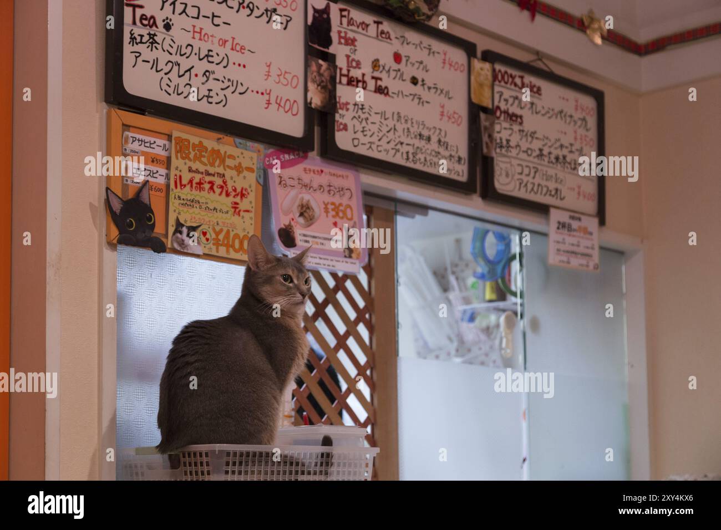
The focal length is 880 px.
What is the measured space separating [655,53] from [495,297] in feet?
3.84

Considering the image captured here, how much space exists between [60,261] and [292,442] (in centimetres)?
61

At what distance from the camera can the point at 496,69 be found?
2.78 meters

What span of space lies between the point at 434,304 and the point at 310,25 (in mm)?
1069

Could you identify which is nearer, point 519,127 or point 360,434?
point 360,434

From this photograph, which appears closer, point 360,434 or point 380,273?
point 360,434

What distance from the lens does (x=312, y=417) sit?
7.42ft

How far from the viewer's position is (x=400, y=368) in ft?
8.33

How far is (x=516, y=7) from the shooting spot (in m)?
2.88

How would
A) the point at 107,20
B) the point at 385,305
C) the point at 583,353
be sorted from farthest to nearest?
1. the point at 583,353
2. the point at 385,305
3. the point at 107,20

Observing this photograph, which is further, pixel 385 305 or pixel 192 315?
pixel 385 305

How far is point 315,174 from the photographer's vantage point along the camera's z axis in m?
2.22

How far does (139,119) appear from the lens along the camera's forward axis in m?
1.85

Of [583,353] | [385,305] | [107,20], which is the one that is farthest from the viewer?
[583,353]

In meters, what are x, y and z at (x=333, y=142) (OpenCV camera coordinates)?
(-0.07, -0.31, 2.26)

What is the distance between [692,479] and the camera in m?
2.65

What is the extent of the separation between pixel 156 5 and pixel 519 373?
1654mm

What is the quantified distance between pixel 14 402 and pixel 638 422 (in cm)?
226

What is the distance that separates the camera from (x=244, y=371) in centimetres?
177

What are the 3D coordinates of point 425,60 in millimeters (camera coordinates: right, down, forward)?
(189, -595, 2559)

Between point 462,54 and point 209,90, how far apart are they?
975 mm

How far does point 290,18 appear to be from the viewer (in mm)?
2193

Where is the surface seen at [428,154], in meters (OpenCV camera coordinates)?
(0.20, -0.32, 2.54)
